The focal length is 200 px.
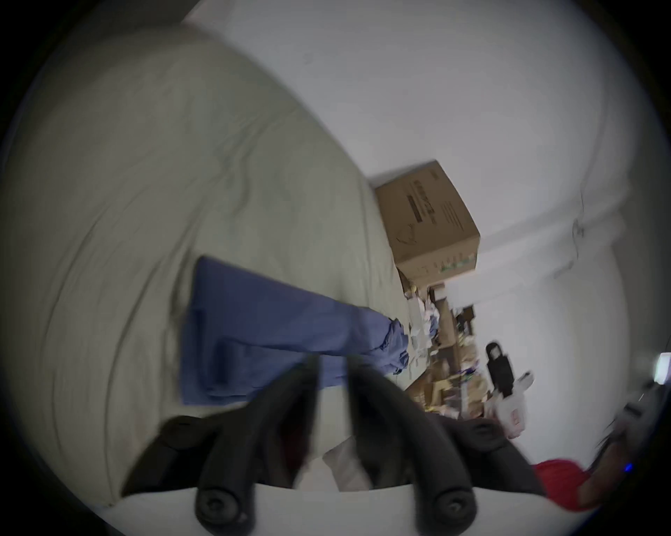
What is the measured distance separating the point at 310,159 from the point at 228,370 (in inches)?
21.05

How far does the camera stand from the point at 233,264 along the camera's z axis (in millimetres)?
215

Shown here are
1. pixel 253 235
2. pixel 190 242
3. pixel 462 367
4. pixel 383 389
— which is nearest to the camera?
pixel 383 389

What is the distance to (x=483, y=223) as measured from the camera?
1665 millimetres

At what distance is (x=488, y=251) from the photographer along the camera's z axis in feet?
6.856

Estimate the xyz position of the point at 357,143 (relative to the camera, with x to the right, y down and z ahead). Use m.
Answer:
(0.122, -0.710, 0.979)

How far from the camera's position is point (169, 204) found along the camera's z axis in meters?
0.157

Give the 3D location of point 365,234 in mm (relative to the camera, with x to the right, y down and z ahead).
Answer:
(108, -127, 713)

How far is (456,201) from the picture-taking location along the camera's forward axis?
95.1 centimetres

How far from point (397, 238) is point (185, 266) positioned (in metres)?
1.072

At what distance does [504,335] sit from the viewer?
2296mm

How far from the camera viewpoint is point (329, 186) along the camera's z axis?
556mm

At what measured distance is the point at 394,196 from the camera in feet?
3.932

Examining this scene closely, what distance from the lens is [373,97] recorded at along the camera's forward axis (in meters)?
0.718

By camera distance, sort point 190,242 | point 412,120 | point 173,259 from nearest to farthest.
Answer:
point 173,259 < point 190,242 < point 412,120

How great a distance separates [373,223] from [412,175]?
23.42 inches

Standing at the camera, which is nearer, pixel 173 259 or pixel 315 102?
pixel 173 259

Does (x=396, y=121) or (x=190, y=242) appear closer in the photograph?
(x=190, y=242)

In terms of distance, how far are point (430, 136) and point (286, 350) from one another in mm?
1285

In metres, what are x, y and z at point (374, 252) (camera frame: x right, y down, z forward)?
(0.148, -0.061, 0.744)

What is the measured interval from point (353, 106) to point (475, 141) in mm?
828

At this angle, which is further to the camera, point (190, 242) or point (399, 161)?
point (399, 161)

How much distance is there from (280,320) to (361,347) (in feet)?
0.749
